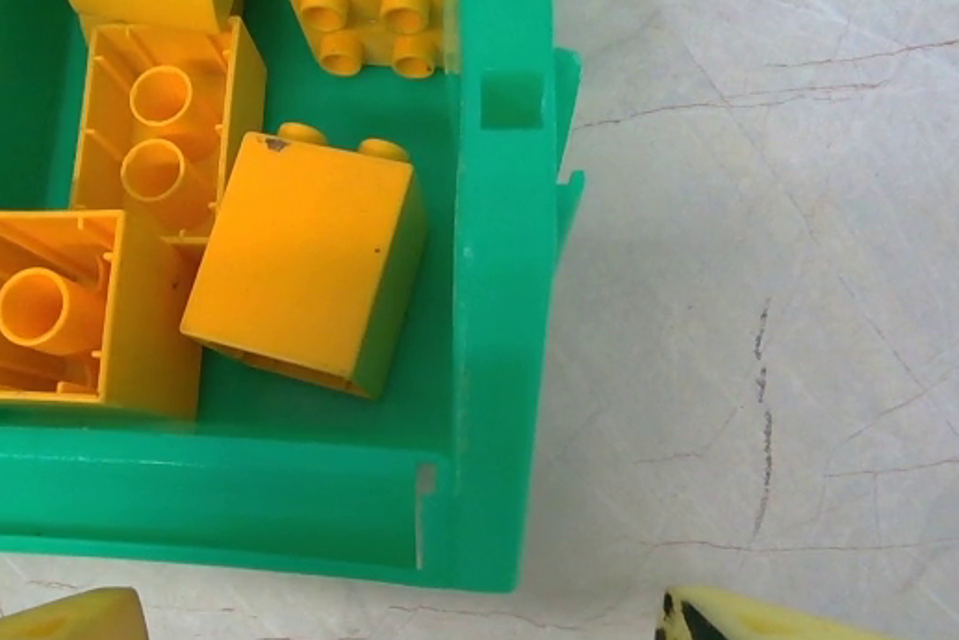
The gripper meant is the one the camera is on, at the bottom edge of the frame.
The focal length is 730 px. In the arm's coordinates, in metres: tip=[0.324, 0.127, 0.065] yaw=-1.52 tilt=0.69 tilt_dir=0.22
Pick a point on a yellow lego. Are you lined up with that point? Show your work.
Yellow lego: at (60, 303)
Where the gripper would land, going straight down: (419, 605)
Error right in the image ~ -0.061 m
Error up in the image ~ 0.050 m
Image right, in the arm's axes = (cos(yaw), sin(yaw)) = (cos(-1.52), sin(-1.52)) = (0.051, -0.999)
Image up, in the arm's axes = (-sin(yaw), cos(yaw)) = (0.999, 0.051)
Move = error right * image right + error up * image up = -0.061 * (0.051, -0.999) + 0.050 * (0.999, 0.051) = (0.047, 0.063) m
New position = tip + move = (0.324, 0.127) + (0.047, 0.063) = (0.371, 0.190) m
Length of the move = sqrt(0.047**2 + 0.063**2) = 0.079 m
Lined up (within 0.02 m)? 0.079 >= 0.02, so no
